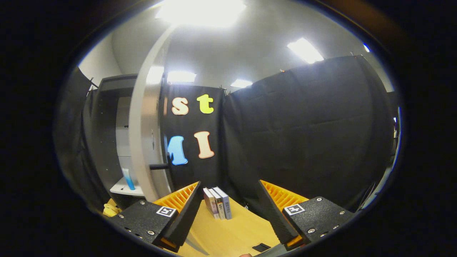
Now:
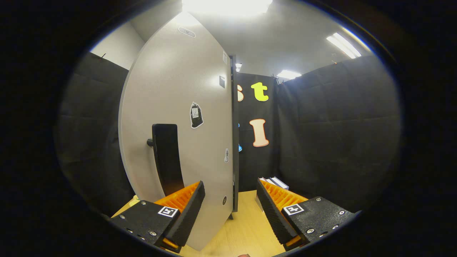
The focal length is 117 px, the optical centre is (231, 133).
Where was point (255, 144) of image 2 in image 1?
[200, 156]
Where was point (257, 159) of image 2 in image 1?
[204, 170]
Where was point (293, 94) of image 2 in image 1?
[238, 105]
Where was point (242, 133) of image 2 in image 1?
[187, 146]
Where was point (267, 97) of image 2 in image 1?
[212, 109]
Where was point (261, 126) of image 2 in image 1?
[205, 138]
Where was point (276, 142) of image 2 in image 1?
[222, 152]
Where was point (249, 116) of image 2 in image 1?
[194, 129]
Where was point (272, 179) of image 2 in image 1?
[214, 189]
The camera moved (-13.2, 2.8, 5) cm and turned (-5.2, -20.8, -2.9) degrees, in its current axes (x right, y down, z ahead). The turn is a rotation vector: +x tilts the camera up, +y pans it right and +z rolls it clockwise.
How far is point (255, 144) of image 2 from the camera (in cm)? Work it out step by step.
In image 1: (200, 156)
Lens distortion: too large to triangulate
Depth by eye ≈ 117.9 cm
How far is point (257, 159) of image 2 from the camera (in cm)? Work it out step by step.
In image 1: (204, 170)
Lens distortion: too large to triangulate
Depth by eye ≈ 116.2 cm
